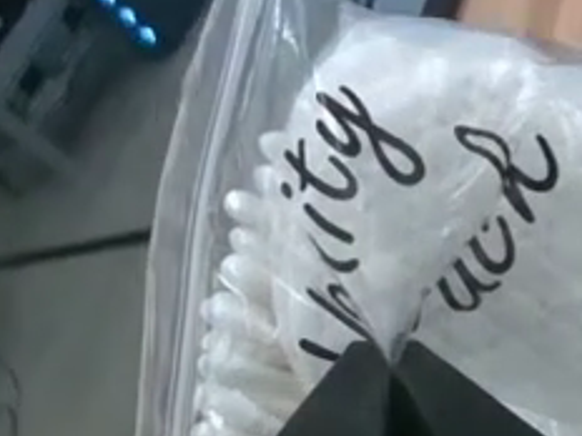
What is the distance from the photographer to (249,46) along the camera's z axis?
0.126 metres

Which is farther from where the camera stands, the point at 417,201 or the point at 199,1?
the point at 199,1

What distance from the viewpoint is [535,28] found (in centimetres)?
56.2

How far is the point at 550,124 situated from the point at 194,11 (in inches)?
151.21

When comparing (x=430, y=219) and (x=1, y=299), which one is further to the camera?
(x=1, y=299)

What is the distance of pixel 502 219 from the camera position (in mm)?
104

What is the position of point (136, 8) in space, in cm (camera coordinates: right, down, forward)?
(-67.8, -92.3, 363.5)

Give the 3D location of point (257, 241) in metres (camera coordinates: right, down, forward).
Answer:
(-0.005, 0.003, 0.115)

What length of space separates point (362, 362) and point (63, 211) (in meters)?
3.514

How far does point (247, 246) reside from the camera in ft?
0.381

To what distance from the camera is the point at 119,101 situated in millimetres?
3842

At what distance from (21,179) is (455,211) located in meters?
4.128

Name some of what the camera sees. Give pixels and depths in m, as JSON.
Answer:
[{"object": "white packet", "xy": [518, 254], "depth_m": 0.105}]

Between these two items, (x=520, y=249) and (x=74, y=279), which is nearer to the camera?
(x=520, y=249)

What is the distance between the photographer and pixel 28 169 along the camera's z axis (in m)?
3.923

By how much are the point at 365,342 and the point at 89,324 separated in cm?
271.6

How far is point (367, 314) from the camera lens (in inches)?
4.16

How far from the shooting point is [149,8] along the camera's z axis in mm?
3673
